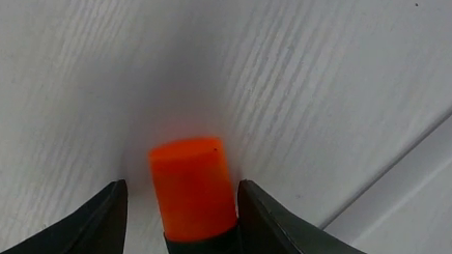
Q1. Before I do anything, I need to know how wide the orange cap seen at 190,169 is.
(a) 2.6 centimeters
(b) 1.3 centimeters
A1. a

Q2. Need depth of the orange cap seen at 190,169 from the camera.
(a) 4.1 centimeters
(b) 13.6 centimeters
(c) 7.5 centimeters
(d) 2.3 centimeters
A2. b

